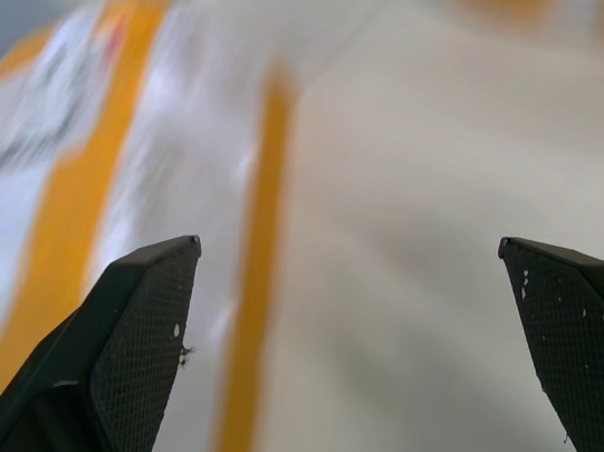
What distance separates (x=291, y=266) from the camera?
24.1 cm

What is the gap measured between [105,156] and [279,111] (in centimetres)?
11.2

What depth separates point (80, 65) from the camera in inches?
9.26

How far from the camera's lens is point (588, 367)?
7.0 cm

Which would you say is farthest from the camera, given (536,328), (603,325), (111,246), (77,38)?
(77,38)

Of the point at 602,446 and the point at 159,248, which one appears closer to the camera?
the point at 602,446

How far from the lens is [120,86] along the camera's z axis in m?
0.211

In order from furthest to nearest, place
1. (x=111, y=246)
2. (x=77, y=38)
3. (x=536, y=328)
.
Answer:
(x=77, y=38) > (x=111, y=246) > (x=536, y=328)

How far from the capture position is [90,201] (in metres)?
0.187

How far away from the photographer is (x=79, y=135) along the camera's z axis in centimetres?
21.0

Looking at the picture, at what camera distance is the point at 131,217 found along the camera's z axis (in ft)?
0.568

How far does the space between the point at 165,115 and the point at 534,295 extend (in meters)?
0.164

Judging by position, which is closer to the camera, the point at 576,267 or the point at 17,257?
the point at 576,267

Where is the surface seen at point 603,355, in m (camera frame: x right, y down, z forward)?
(0.047, 0.020, 0.067)

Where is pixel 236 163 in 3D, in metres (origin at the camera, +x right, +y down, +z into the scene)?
(-0.034, -0.033, 0.230)

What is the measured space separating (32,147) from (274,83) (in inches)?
5.37

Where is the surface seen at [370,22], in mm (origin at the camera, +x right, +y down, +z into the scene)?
(45, -135, 287)

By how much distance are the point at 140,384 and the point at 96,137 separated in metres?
0.164

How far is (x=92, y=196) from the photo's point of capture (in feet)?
0.616

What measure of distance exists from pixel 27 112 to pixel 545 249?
0.873 ft

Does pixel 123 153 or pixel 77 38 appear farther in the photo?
pixel 77 38

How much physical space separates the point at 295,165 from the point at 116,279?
20.5 centimetres

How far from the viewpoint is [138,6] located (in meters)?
0.233
